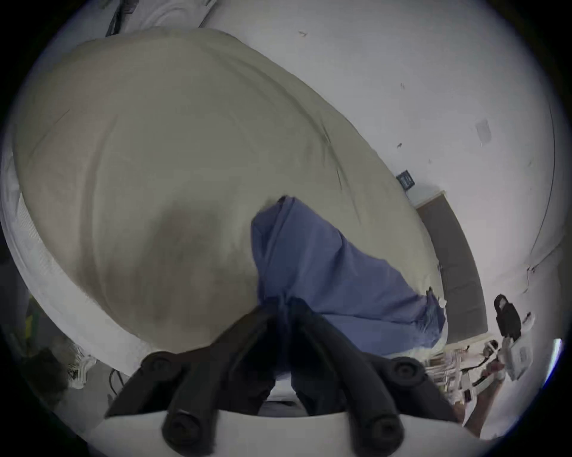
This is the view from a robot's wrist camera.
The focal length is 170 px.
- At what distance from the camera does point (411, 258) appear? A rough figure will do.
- About 46 centimeters.
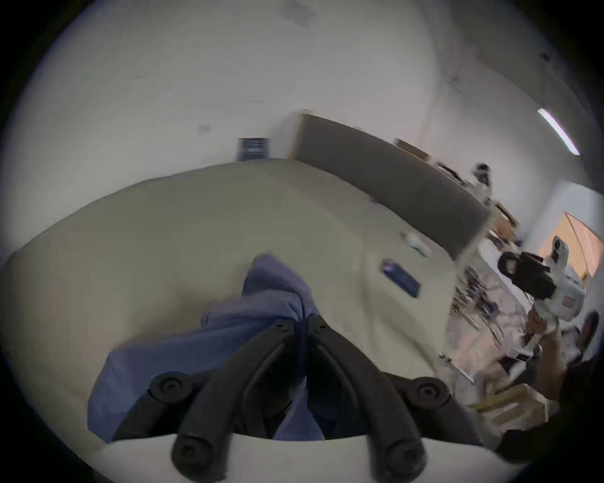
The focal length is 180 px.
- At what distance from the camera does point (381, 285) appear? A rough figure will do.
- About 45 centimeters.
